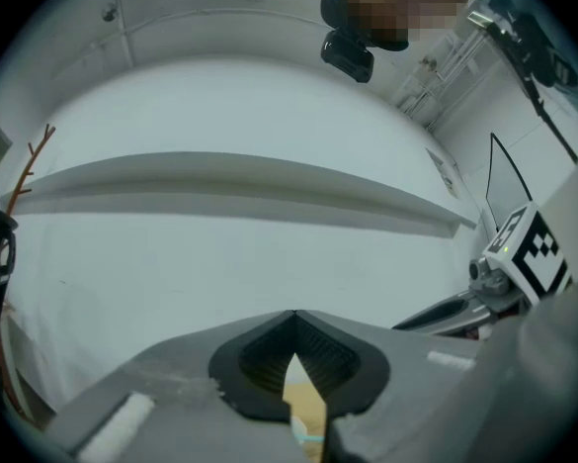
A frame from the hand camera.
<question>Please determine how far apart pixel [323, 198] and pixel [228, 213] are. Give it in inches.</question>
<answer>15.7</answer>
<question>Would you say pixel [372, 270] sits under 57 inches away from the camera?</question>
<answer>yes</answer>
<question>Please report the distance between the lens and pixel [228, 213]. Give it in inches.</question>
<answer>19.9</answer>
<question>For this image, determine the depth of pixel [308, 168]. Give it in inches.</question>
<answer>19.7</answer>
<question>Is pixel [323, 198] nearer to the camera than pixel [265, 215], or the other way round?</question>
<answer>pixel [265, 215]</answer>
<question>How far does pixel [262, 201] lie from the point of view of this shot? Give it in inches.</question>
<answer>21.9</answer>
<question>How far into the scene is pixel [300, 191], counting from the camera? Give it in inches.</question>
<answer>24.3</answer>
